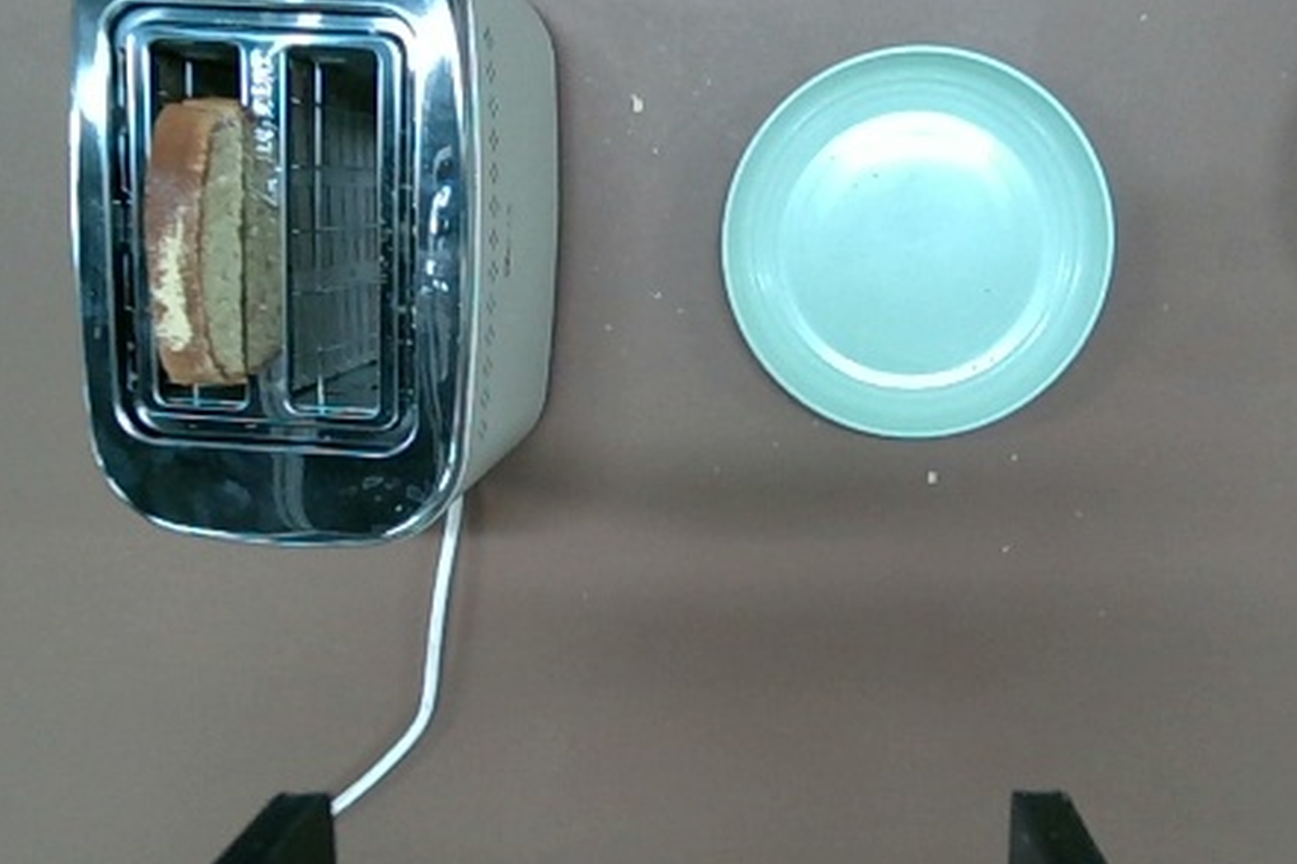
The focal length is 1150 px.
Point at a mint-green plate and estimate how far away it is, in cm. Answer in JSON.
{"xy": [921, 207], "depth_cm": 59.5}
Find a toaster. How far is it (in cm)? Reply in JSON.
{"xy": [390, 69], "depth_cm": 41.9}
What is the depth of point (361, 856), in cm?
67.4
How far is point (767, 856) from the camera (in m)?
0.666
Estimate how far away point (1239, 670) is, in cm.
63.8
